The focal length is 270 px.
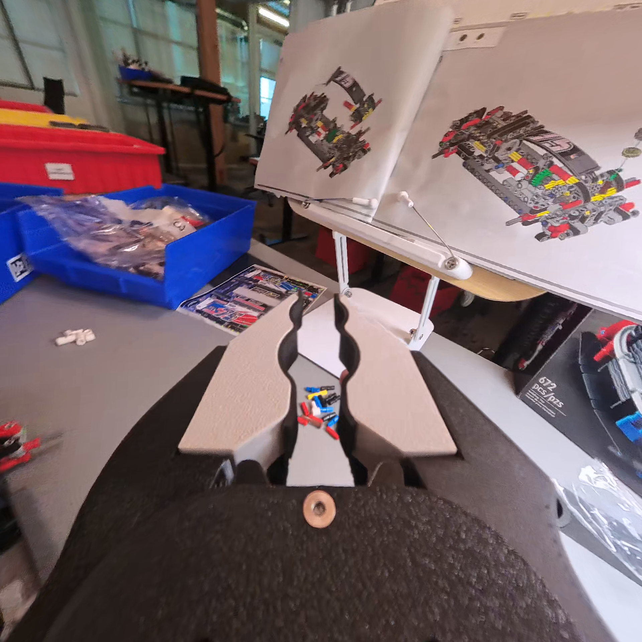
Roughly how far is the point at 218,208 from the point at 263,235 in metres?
2.08

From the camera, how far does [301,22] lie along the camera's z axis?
150.57 inches

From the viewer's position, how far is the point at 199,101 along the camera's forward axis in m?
2.63

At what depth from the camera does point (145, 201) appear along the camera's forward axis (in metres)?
0.49

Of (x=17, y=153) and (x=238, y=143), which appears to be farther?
(x=238, y=143)

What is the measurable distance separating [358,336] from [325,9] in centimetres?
591.7

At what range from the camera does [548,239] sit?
20.6cm

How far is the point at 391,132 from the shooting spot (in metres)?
0.27

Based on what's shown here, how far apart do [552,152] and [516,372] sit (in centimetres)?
27.6

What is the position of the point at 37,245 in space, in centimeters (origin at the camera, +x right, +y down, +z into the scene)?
(-39.0, -10.4, 37.0)

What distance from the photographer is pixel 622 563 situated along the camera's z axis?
0.21m

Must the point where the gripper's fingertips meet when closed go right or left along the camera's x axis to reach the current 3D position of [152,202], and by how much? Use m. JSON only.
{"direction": "left", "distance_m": 0.308}

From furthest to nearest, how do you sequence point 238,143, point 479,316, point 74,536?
1. point 238,143
2. point 479,316
3. point 74,536

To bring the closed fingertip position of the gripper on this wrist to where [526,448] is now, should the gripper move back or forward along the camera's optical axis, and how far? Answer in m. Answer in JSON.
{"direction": "forward", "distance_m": 0.134}

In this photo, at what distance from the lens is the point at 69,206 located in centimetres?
39.2

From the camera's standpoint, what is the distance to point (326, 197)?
31.3cm

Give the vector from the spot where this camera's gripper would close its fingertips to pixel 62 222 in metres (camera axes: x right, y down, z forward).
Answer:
(-0.347, -0.117, 0.208)

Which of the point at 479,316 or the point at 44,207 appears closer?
the point at 44,207

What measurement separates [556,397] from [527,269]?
0.19 metres

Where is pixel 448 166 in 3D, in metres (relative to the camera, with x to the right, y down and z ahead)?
(0.119, -0.143, 0.250)

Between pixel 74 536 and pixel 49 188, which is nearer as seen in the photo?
pixel 74 536

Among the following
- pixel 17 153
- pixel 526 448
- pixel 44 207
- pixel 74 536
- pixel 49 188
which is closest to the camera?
pixel 74 536

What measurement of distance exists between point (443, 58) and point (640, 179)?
199mm

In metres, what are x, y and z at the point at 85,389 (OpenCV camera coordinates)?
(-0.237, 0.069, 0.271)

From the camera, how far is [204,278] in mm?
444

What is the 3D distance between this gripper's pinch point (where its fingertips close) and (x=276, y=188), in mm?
284

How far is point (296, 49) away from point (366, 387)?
1.494ft
